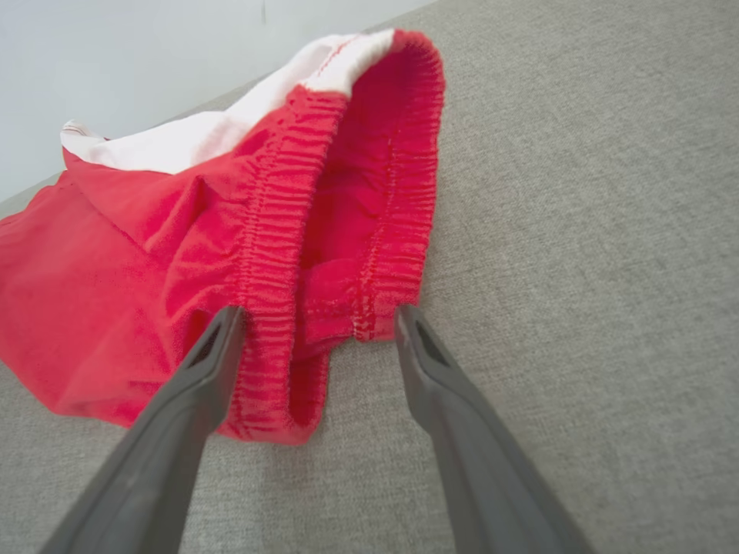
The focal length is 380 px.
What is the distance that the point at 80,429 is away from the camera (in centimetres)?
13.5

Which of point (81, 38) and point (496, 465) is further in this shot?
point (81, 38)

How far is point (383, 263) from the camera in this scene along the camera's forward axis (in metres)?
0.116

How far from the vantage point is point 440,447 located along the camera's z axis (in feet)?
0.244

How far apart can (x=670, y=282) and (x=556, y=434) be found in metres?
0.056

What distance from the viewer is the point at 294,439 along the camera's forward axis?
0.109m

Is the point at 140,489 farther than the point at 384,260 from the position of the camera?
No

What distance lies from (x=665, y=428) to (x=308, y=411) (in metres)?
0.093

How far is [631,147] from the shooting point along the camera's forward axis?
0.141m

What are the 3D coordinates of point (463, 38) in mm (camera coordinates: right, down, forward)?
(54, -137, 218)

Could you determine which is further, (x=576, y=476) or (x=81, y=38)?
(x=81, y=38)

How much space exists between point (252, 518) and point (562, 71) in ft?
0.702

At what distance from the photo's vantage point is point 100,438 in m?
0.131

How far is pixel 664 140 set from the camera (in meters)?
0.139

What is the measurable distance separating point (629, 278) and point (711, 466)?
51 mm

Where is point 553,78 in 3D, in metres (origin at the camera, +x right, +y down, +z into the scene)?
(0.082, -0.089, 0.173)

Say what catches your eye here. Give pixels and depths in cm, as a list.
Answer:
- elastic waistband [278, 231]: 10.1 cm

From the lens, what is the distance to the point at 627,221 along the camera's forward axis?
126 millimetres
